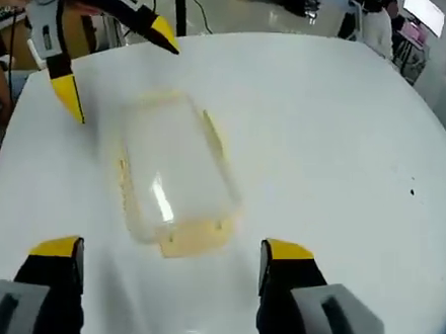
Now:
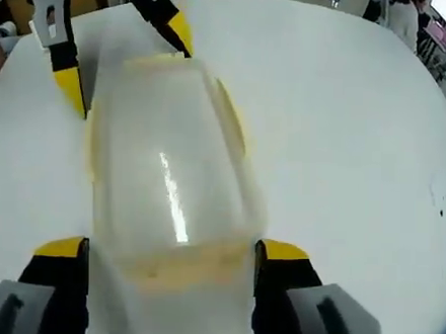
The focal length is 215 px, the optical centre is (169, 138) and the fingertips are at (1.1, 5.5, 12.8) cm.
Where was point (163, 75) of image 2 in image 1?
[159, 108]
